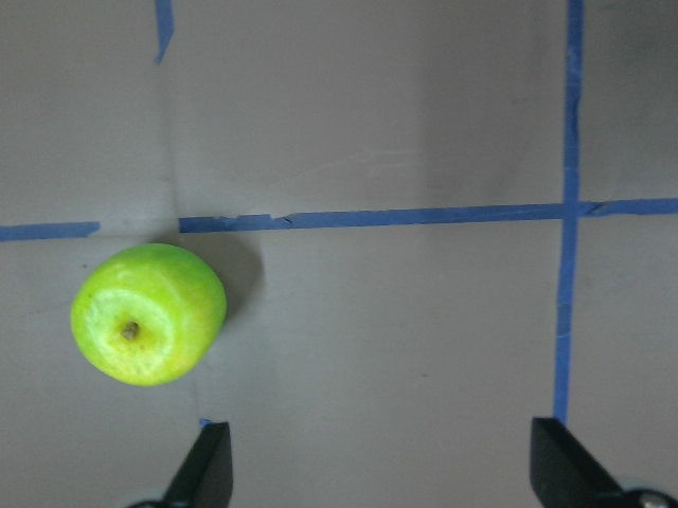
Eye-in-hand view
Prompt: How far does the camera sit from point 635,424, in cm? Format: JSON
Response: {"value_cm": 34.1}

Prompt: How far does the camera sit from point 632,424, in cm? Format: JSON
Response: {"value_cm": 34.1}

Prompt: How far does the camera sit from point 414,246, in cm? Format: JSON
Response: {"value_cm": 31.6}

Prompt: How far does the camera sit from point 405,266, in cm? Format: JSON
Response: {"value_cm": 31.9}

